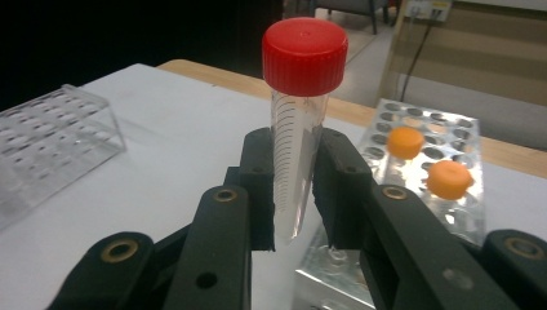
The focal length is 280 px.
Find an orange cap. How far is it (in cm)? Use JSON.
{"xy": [449, 178], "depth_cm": 14.4}
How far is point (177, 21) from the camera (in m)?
1.078
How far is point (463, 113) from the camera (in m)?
1.761
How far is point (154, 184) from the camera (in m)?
0.317
